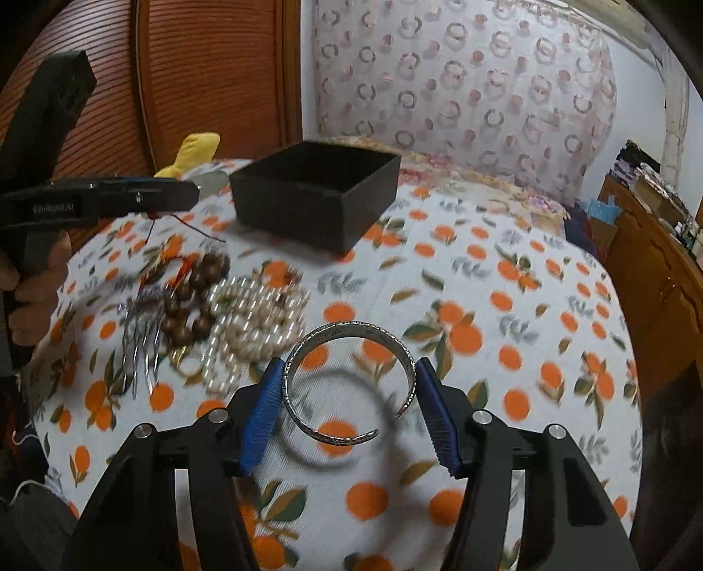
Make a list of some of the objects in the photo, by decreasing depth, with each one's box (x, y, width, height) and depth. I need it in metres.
- yellow plush toy: [154, 133, 66, 46]; 0.511 m
- black box: [229, 142, 172, 114]; 0.186 m
- white pearl necklace: [202, 277, 108, 118]; 0.157 m

